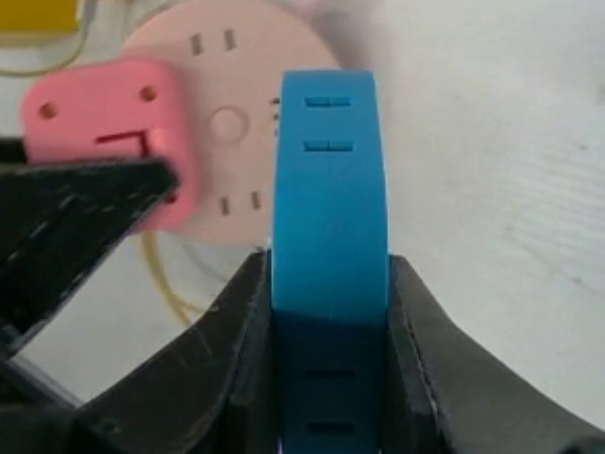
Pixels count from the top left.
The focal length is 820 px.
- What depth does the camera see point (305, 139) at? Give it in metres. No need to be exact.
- 0.13 m
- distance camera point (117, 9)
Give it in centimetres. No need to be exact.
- 45 cm
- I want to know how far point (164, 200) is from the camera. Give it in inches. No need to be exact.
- 12 in
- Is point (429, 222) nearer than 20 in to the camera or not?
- yes
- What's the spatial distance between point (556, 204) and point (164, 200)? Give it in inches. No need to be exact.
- 6 in
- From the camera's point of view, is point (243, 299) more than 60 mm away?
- yes
